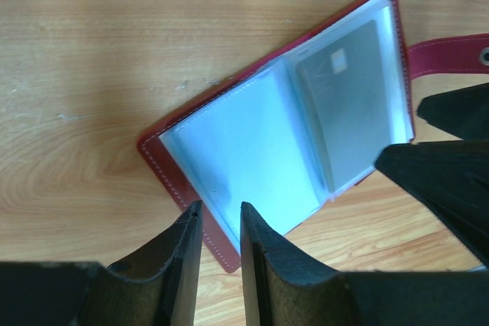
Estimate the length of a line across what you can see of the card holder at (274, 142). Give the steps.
True span ≈ 15.2 cm
Opposite edges: (181, 206), (405, 48)
Apparent span = √((405 - 181)² + (206 - 48)²) = 274 px
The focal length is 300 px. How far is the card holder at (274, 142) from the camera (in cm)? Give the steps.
Depth = focal length · true span / apparent span = 300 · 15.2 / 274 = 16.6 cm
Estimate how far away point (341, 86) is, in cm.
16.0
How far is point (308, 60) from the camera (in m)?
0.15
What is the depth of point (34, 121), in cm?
12.4
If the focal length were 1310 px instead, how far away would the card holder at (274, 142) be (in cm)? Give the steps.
Depth = focal length · true span / apparent span = 1310 · 15.2 / 274 = 72.7 cm
